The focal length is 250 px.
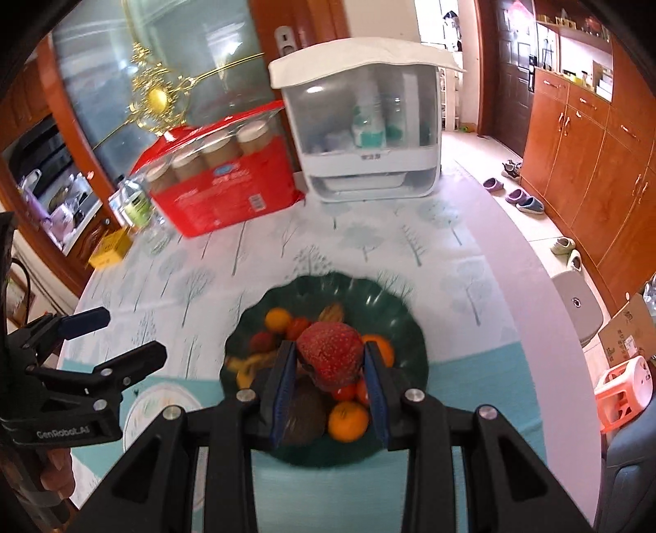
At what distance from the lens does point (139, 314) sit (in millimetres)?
396

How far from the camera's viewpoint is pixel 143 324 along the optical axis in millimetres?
378

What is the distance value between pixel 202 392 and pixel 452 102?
3.341m

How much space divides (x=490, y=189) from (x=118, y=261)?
2180 mm

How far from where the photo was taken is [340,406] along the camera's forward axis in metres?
0.225

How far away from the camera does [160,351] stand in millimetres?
125

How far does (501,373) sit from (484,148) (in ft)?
8.853

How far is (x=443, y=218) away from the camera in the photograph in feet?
1.309

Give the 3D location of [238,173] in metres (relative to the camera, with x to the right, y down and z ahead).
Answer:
(-0.161, -0.194, 0.397)

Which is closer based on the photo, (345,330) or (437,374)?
(345,330)

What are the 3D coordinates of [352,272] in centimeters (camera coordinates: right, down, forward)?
(3.4, -1.4, 36.4)

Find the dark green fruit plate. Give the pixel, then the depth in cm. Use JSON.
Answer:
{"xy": [394, 304], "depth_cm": 29.2}

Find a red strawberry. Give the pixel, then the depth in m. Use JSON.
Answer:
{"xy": [331, 355], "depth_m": 0.108}

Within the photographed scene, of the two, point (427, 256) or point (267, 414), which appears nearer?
point (267, 414)

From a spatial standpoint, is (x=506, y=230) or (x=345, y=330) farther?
(x=506, y=230)

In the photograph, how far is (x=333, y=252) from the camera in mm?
394

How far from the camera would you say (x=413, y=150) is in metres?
0.353

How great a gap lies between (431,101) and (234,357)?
469 mm

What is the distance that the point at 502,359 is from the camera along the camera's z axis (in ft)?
0.794
